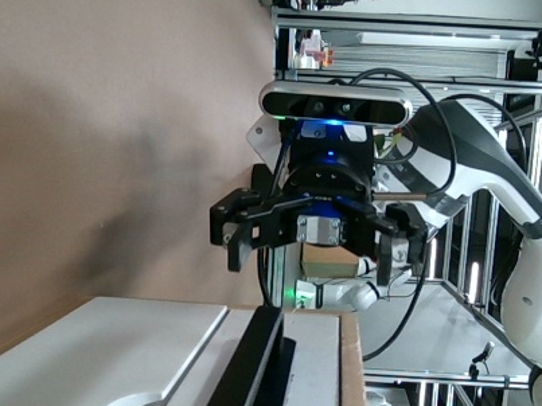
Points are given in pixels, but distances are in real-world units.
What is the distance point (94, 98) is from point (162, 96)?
6.30 inches

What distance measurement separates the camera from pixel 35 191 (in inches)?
13.34

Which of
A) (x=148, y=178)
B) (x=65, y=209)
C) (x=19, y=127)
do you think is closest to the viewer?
(x=19, y=127)

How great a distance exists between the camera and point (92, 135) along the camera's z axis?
412 millimetres

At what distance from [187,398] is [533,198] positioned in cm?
48.9

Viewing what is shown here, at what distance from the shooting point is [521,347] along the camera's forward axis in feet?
1.958

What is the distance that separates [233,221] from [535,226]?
0.382 meters

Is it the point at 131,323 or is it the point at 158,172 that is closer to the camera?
the point at 131,323

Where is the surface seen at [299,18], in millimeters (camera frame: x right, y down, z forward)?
(76, -482, 1403)

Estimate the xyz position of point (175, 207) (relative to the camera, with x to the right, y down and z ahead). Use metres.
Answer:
(-0.112, 0.006, 0.626)

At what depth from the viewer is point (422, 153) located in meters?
0.591

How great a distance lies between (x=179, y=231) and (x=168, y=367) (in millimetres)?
380

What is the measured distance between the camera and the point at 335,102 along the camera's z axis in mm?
436

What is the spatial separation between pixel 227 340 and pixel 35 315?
4.97 inches

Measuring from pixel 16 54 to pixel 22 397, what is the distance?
195 mm

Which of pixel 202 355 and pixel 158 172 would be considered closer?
pixel 202 355

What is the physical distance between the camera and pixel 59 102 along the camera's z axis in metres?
0.365

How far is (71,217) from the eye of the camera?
0.386 meters

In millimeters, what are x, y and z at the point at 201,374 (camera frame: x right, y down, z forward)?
(-38, 92, 276)

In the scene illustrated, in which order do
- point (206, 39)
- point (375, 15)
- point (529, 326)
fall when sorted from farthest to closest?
point (375, 15)
point (206, 39)
point (529, 326)

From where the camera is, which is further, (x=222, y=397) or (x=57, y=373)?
(x=57, y=373)

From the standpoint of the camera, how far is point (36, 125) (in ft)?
1.116

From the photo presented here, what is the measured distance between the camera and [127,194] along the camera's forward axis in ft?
1.583
